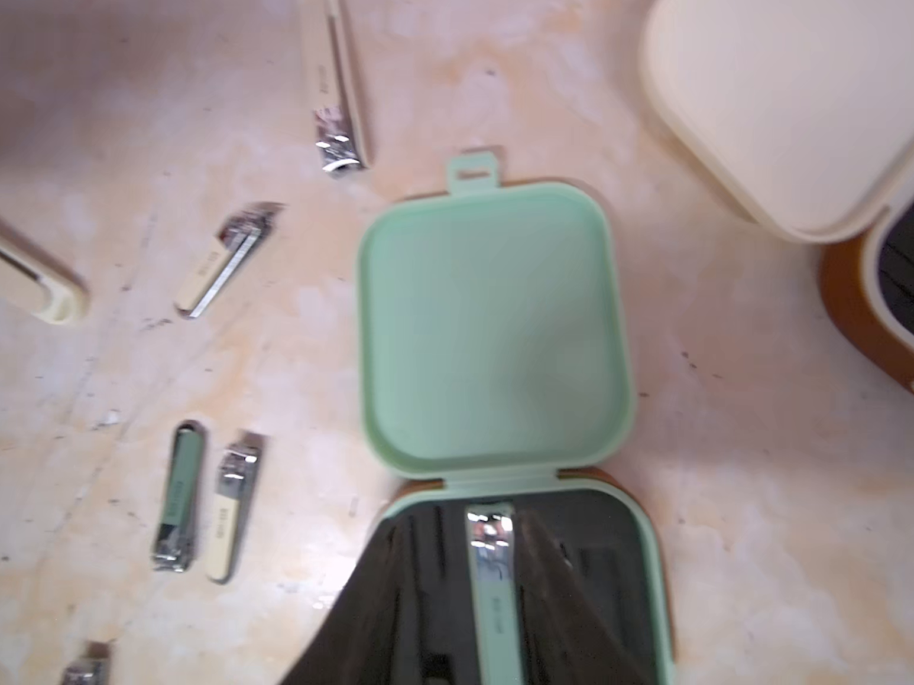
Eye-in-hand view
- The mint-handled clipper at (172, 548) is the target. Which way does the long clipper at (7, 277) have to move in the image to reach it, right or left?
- right
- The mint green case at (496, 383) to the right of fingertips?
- yes
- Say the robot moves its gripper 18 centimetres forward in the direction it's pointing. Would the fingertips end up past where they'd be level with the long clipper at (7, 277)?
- yes
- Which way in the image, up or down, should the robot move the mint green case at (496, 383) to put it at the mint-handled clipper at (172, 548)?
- down
